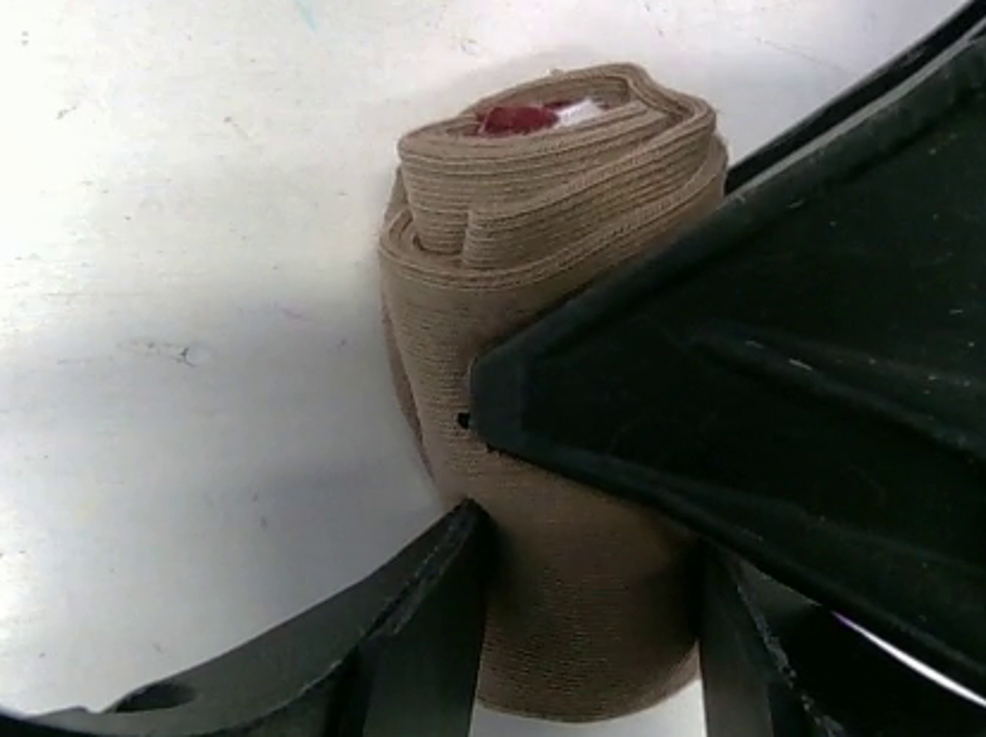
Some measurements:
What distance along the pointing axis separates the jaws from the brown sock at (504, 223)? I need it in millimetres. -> 9 millimetres
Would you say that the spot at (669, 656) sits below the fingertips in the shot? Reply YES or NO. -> YES
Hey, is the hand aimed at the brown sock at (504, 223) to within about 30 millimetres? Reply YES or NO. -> NO
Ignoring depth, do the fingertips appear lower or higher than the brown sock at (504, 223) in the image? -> lower
